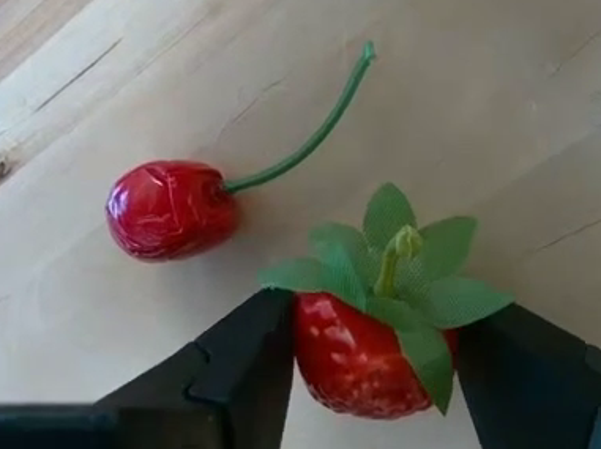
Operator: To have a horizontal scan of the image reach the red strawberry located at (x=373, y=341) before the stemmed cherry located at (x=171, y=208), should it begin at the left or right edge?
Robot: right
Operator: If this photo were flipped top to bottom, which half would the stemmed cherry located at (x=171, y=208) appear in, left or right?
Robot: left
